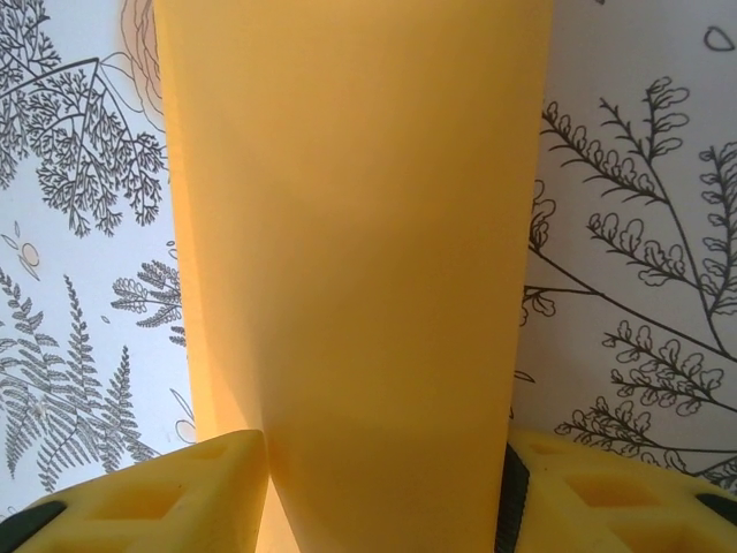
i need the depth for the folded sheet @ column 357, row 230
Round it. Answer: 0.08 m
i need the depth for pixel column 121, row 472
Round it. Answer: 0.07 m
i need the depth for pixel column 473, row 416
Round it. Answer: 0.08 m
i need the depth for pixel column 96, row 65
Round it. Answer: 0.11 m
